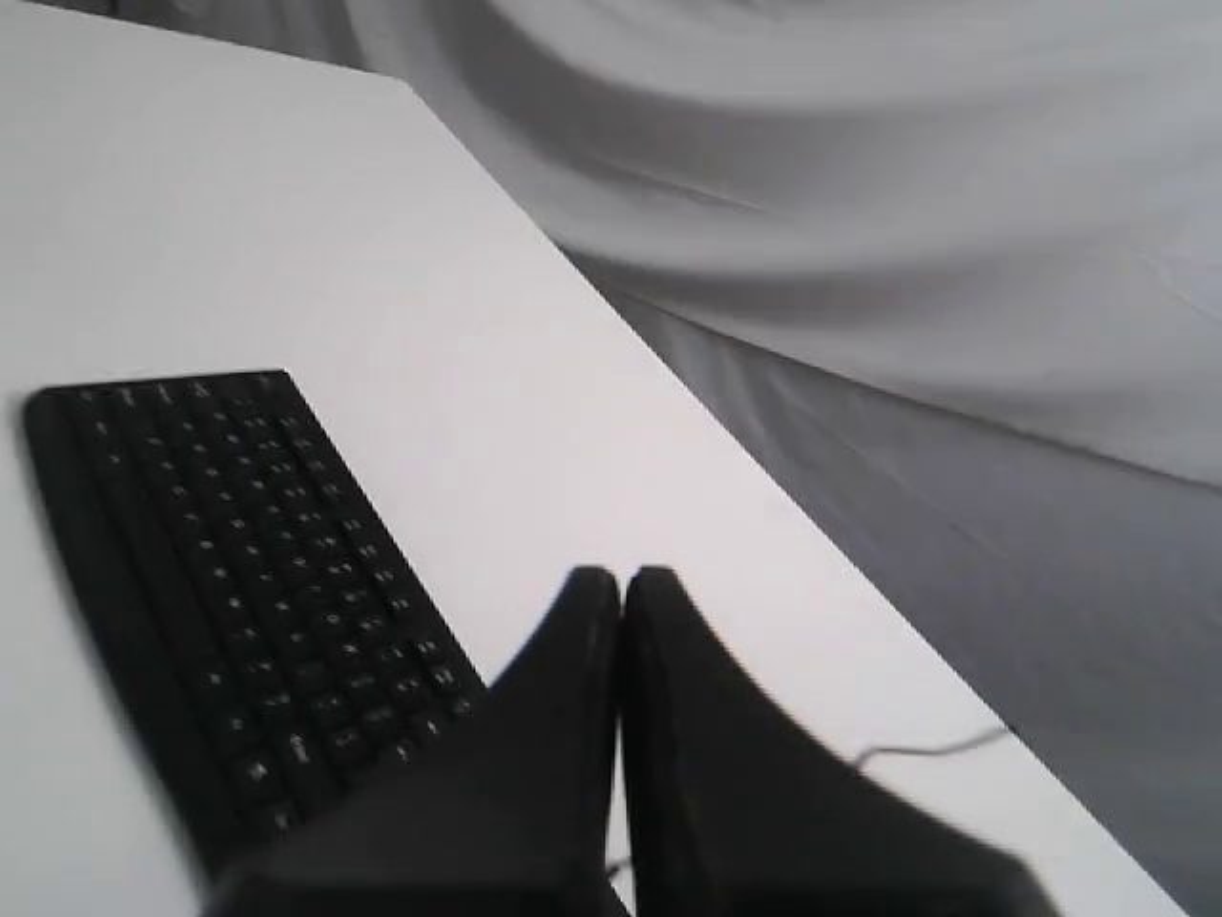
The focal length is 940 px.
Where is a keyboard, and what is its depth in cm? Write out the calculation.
Position in the image: (230, 572)
Edge pixels: (99, 652), (359, 489)
Size in pixels = √((359 - 99)² + (652 - 489)²) = 307 px
Physical size ≈ 15.6 cm
Depth = focal length · physical size / size in pixels = 940 · 15.6 / 307 = 47.8 cm
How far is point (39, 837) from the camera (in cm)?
34.9
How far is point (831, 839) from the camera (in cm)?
5.9
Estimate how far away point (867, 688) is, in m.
0.629
